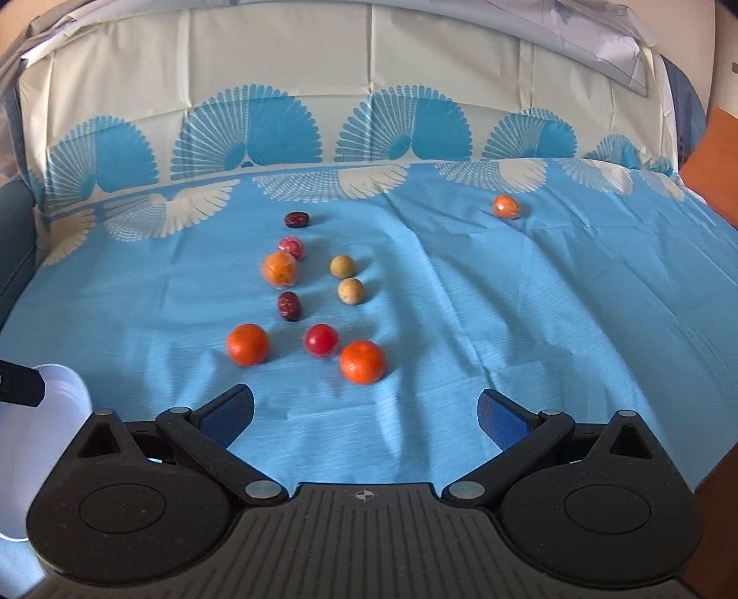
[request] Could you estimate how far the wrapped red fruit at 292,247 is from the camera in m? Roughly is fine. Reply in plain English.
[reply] From where the picture was taken, the wrapped red fruit at 292,247 is about 0.38 m away.
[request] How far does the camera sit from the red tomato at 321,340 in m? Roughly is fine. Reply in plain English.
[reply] Along the camera's viewing axis, the red tomato at 321,340 is 0.29 m out.
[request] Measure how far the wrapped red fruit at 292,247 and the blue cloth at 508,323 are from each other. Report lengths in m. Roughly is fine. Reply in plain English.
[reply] From the wrapped red fruit at 292,247 to the blue cloth at 508,323 it is 0.25 m.
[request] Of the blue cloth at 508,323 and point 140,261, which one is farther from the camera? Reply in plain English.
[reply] As for point 140,261 and the blue cloth at 508,323, the farther away is point 140,261.
